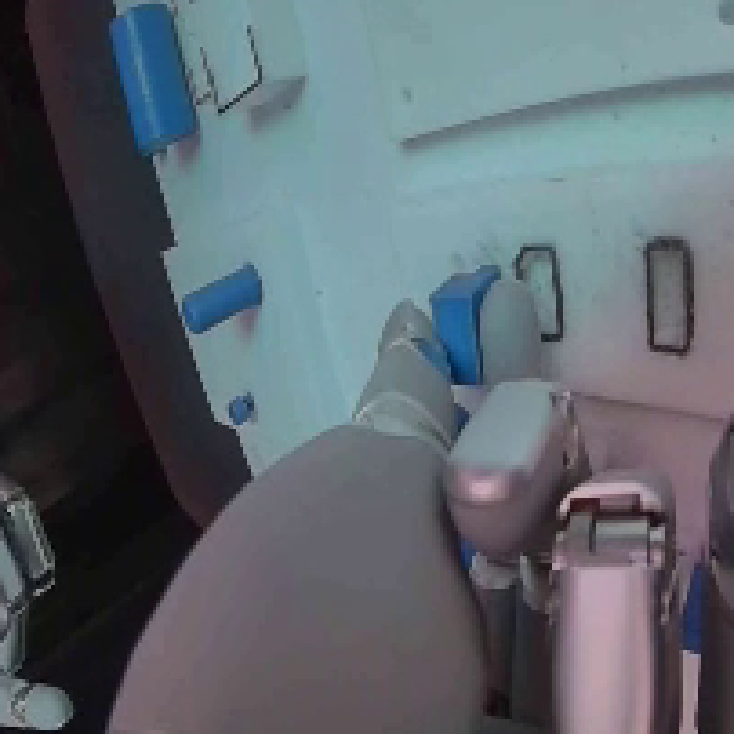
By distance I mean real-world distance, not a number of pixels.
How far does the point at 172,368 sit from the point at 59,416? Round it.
~62 cm
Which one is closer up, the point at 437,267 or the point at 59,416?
the point at 437,267
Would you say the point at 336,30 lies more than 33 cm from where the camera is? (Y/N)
N
